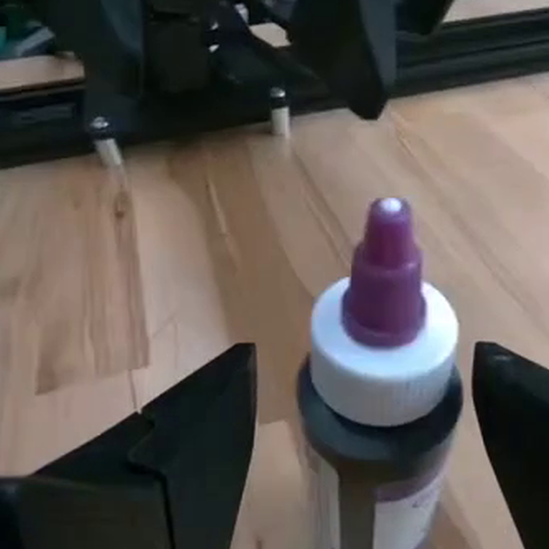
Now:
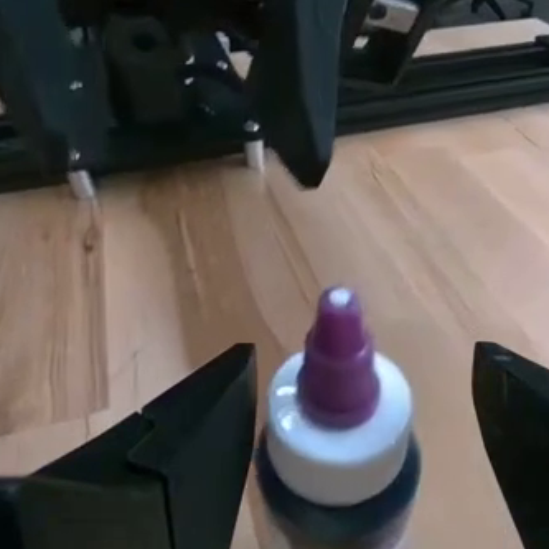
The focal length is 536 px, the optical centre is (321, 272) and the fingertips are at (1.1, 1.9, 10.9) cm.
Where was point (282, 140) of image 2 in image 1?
[337, 74]
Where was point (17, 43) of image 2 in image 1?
out of view
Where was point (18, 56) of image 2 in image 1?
out of view
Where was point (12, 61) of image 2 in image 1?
out of view
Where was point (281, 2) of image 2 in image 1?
out of view
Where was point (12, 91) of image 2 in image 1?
[79, 27]
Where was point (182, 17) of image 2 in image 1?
out of view
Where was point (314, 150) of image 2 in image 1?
[378, 77]
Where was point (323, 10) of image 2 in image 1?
out of view
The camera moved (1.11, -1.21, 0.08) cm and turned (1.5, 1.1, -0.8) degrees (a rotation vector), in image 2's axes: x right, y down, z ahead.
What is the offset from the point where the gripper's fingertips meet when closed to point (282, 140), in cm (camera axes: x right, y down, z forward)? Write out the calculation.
Same point in image 1: (337, 74)
Lens distortion: small
With the camera's turn undone = (337, 74) rotated by (-1.5, -1.1, 0.8) degrees = (329, 90)
Disparity in y = 90 − 140 = -50 px
Pixels from centre = 90 − 272 = -182 px
Depth = (focal length × move down − pixels from centre × move ahead) ÷ disparity = (536 × (-1.21) − (-182) × 0.08) ÷ (-50) = (-648.56 − (-14.56)) ÷ (-50) = -634 ÷ (-50) = 12.7 cm
Right of the camera = (x − centre x) × depth ÷ focal length = (282 − 321) × 12.7 ÷ 536 = -0.9 cm
Down from the camera = (y − centre y) × depth ÷ focal length = (140 − 272) × 12.7 ÷ 536 = -3.1 cm
Offset = (right, down, depth) − fingertips = (-0.9, -3.1, 12.7) − (1.1, 1.9, 10.9) = (-2.0, -5.0, 1.8) cm
Is that point where the fingertips would close? no
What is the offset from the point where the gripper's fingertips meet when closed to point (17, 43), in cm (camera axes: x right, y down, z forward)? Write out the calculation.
Same point in image 1: out of view, so can't triangulate
Depth by eye ≈ 9.9 cm
Right of the camera = (x − centre x) × depth ÷ focal length = (17 − 321) × 9.9 ÷ 536 = -5.6 cm
Down from the camera = (y − centre y) × depth ÷ focal length = (43 − 272) × 9.9 ÷ 536 = -4.2 cm
Offset = (right, down, depth) − fingertips = (-5.6, -4.2, 9.9) − (1.1, 1.9, 10.9) = (-6.7, -6.1, -1.0) cm
Is that point where the fingertips would close? no
